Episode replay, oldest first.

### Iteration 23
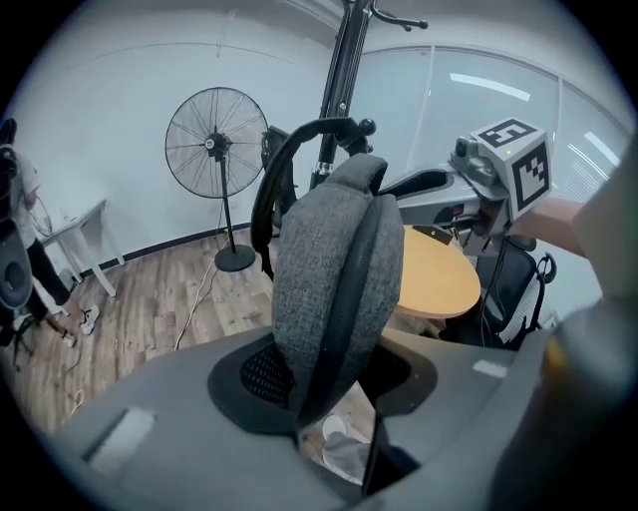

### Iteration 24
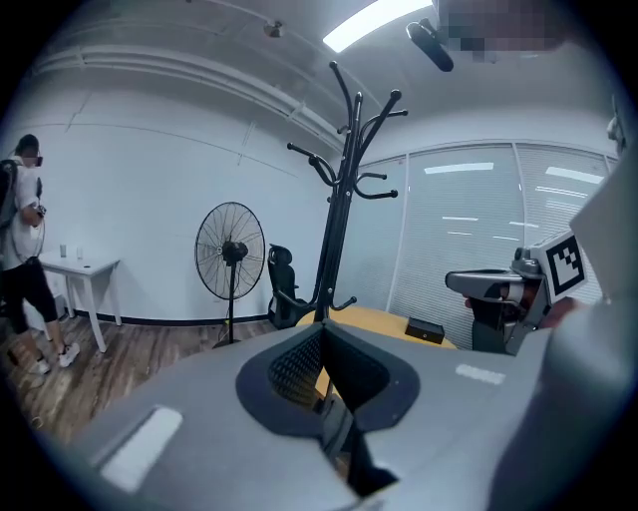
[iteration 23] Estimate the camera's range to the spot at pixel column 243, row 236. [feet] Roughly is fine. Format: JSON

{"result_ft": 6}

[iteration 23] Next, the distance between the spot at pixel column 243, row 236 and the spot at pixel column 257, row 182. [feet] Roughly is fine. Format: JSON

{"result_ft": 2}

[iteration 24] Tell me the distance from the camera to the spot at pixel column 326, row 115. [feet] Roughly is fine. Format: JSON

{"result_ft": 6}

